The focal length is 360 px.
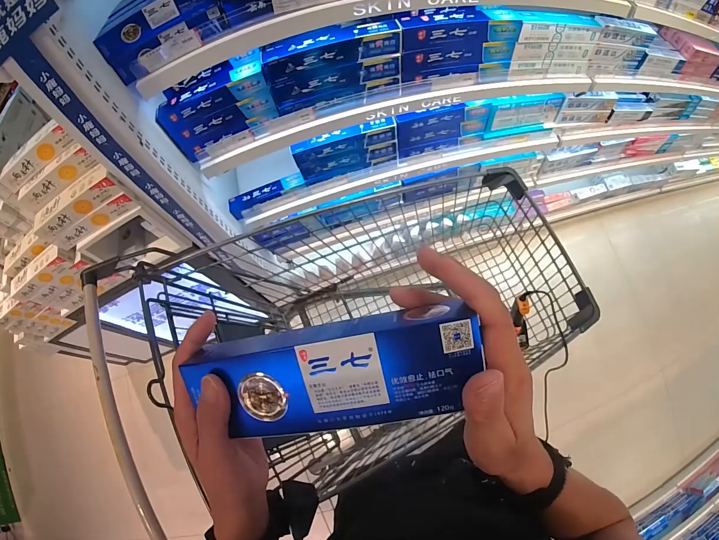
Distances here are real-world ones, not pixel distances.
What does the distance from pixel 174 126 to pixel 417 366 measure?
609 mm

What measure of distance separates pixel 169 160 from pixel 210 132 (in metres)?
0.096

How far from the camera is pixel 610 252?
1359 millimetres

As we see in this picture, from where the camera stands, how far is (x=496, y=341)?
17.5 cm

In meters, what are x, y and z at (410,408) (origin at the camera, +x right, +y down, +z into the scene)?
(0.027, 0.076, 0.189)

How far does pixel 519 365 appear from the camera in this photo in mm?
176

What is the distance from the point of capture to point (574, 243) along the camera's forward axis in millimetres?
1451

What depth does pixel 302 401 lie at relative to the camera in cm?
19.7

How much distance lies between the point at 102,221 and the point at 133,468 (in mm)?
430

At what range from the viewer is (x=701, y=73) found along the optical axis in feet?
1.942

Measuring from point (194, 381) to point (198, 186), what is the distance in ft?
1.848

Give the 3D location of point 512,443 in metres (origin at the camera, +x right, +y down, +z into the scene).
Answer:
(0.083, 0.095, 0.171)

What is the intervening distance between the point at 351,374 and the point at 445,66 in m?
0.625

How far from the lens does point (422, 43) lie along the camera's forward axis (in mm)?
539

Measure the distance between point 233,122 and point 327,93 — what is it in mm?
177

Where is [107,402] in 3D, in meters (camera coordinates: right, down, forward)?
(-0.385, 0.176, 0.421)

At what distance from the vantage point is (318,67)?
0.545 metres

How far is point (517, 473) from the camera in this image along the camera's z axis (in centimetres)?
19.1
